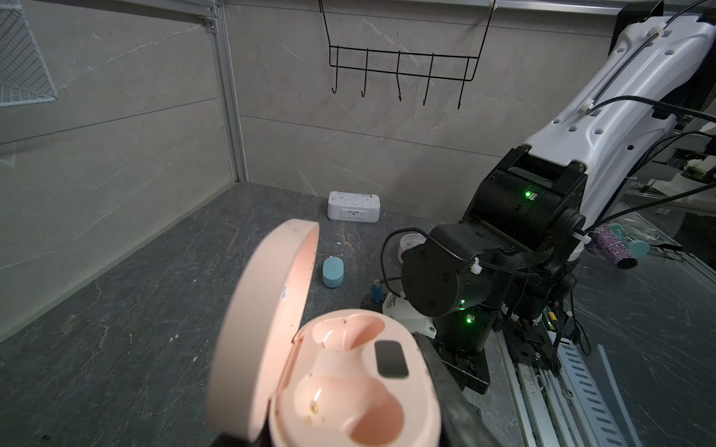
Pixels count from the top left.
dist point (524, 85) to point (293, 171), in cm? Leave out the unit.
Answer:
66.4
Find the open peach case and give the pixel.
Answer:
(348, 387)
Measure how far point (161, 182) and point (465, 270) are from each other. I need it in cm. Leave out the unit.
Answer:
68.0
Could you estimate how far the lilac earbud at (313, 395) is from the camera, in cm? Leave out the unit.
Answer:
not in the image
